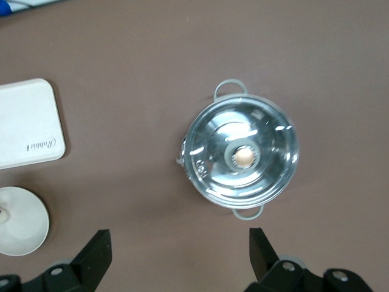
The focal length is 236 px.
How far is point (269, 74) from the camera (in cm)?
59.5
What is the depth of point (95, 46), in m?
0.61
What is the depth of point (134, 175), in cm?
63.8
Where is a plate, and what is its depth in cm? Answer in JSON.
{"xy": [21, 221], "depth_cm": 66.1}
